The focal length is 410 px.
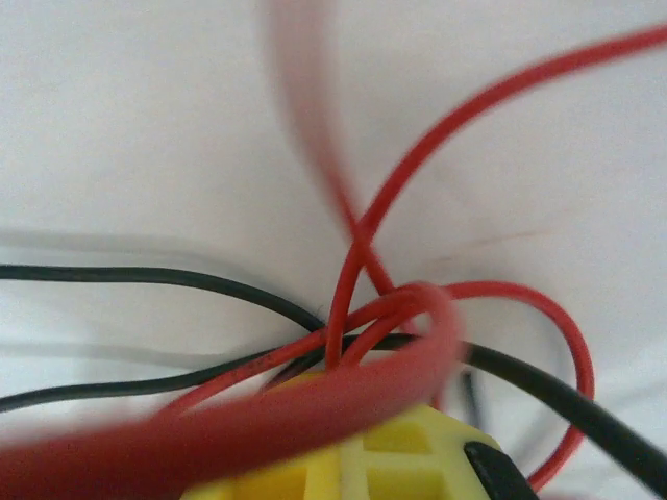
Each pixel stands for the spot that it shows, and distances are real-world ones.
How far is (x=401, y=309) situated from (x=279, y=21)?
0.058 meters

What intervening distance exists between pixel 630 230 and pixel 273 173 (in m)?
0.071

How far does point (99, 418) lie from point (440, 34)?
11.8cm

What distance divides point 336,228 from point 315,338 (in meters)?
0.023

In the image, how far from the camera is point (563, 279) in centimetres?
8.4

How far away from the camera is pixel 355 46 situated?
0.073 m

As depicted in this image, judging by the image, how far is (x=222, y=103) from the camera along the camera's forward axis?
7.7 centimetres

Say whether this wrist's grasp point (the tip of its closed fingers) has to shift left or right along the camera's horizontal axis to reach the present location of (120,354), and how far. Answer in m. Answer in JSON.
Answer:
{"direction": "left", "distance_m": 0.050}

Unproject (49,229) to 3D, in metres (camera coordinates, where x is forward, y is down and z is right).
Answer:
(0.087, -0.004, -0.060)

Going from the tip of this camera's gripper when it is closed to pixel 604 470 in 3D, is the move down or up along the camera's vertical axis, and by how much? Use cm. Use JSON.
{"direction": "down", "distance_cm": 1.9}

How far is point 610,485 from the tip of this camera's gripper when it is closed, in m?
0.071

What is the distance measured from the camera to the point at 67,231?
0.087 m

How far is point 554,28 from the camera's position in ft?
0.231

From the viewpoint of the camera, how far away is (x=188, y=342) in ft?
0.295

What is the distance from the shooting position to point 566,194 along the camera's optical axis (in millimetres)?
79

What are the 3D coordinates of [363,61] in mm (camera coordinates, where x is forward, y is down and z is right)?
(74, -34, 6)

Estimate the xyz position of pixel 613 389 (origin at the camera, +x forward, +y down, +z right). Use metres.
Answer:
(0.091, 0.031, 0.063)

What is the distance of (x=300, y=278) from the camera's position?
0.285ft

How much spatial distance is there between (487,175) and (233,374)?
0.217ft

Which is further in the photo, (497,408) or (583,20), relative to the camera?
(497,408)

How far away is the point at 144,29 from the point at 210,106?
17mm

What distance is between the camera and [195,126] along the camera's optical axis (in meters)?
0.079

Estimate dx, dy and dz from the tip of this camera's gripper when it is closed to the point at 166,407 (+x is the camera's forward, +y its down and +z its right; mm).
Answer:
(4, 4, -41)

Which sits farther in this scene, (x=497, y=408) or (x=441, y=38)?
(x=497, y=408)
